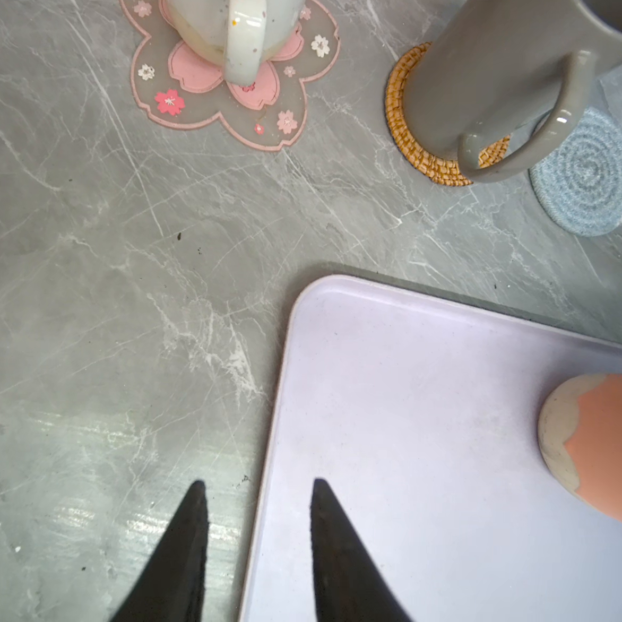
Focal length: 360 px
Euclidean distance to the flower coaster located at (178, 87) from fingertips ... 23.8 cm.
side offset the blue-grey coaster located at (585, 180) ... 27.1 cm to the right.
gripper advance to level with the blue-grey coaster located at (585, 180) ... 23.7 cm.
